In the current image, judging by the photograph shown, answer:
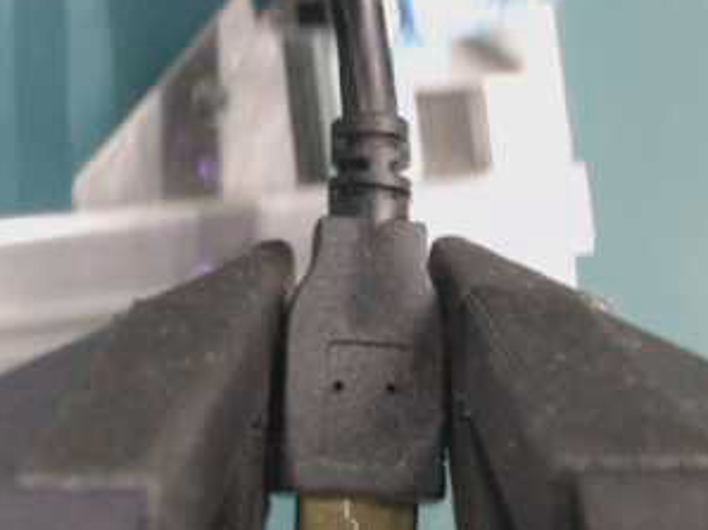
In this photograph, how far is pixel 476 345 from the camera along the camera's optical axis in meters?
0.118

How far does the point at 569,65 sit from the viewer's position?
0.688 ft

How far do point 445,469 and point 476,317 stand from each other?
1.8 cm

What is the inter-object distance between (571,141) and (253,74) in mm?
54

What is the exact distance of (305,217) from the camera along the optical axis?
173 mm

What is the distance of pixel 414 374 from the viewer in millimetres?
131

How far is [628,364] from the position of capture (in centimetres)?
10.8

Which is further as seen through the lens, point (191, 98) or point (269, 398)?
point (191, 98)

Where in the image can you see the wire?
[362,24]

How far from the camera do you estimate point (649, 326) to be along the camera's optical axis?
0.210 meters

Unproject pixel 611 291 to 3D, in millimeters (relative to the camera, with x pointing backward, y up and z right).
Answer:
(-210, -4, 36)

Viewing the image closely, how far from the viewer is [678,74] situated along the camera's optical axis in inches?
8.36

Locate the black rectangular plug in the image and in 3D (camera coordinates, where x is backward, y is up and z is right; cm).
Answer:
[362,383], at (-13.1, -1.0, 0.1)

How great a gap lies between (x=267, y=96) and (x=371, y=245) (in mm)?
47

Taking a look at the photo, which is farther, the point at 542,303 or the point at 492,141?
the point at 492,141

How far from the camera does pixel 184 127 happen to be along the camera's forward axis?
17.5cm

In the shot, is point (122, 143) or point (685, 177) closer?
point (122, 143)

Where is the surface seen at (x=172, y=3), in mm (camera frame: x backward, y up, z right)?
(-200, 35, -24)
